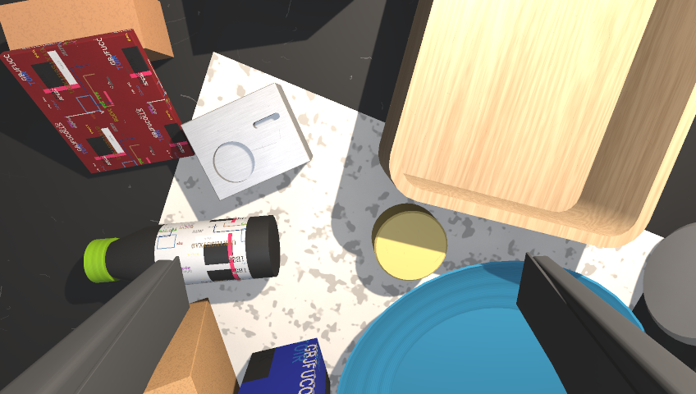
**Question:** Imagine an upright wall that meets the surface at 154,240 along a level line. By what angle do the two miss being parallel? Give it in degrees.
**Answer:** 43

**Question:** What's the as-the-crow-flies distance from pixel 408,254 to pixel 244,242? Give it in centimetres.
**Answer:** 11.2

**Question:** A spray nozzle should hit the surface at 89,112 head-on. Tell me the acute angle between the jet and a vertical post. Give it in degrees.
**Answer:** 33

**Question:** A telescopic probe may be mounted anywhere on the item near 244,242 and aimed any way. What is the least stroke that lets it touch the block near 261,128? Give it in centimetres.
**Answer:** 1.5

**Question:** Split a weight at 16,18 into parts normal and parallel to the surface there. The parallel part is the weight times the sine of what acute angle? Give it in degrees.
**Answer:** 0

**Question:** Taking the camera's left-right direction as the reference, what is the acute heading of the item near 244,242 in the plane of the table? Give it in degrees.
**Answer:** 5

